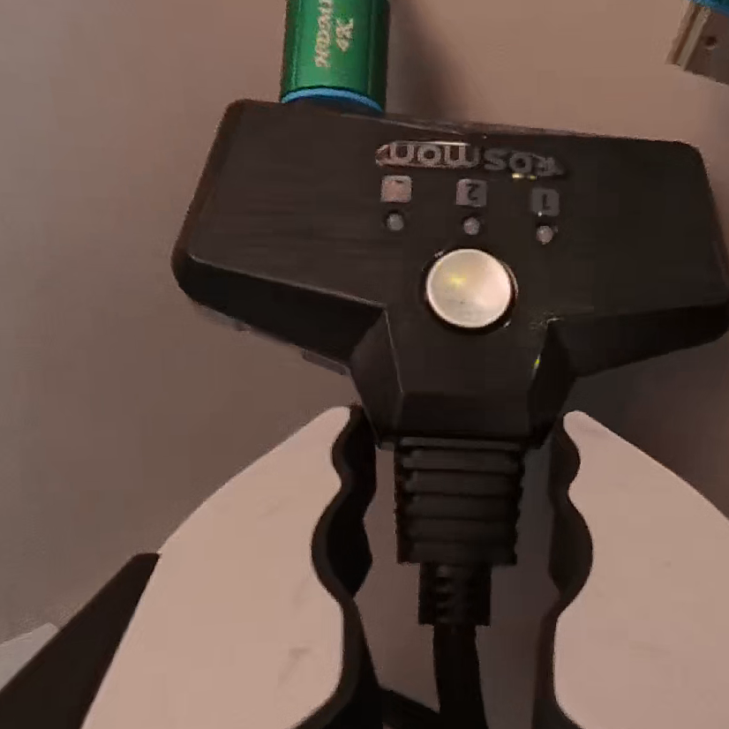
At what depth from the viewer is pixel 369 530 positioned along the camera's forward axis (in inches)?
7.67

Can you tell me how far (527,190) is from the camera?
0.133m

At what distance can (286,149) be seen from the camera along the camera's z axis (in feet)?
0.459

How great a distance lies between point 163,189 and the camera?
0.212 meters

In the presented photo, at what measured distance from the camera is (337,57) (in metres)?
0.151

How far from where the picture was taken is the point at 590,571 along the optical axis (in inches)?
3.27

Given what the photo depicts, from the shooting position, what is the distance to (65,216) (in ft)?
0.754

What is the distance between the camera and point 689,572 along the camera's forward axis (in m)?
0.081

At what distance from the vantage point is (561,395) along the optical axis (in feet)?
0.402
